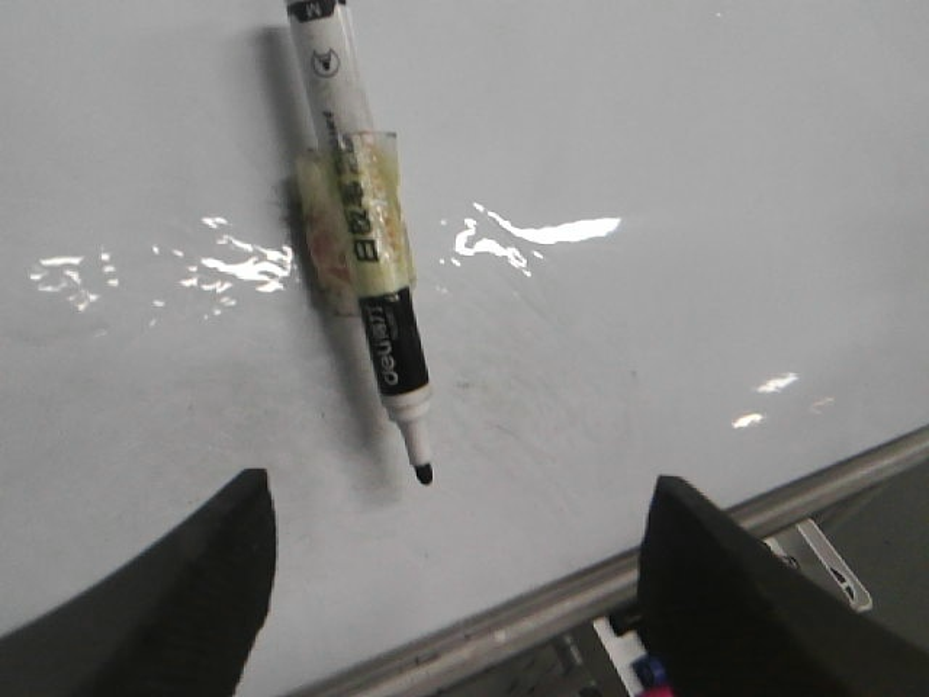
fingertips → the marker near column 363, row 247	8.8 cm
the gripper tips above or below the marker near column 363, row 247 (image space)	below
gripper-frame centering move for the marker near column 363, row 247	left: 2.5 cm; up: 2.5 cm
